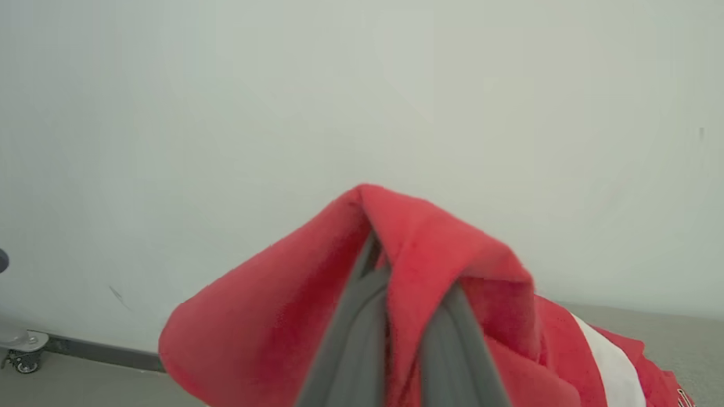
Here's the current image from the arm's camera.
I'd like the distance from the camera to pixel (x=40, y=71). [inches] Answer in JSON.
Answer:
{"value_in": 21.6}
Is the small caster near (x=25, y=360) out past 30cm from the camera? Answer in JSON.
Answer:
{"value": true}
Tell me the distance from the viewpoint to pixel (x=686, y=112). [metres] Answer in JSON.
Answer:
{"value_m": 0.432}
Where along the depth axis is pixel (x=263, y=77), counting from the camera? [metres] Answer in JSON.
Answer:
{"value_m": 0.505}
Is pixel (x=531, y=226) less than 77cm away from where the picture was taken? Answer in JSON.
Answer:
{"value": true}
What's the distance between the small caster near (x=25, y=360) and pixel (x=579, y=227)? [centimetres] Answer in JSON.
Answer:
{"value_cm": 98.5}
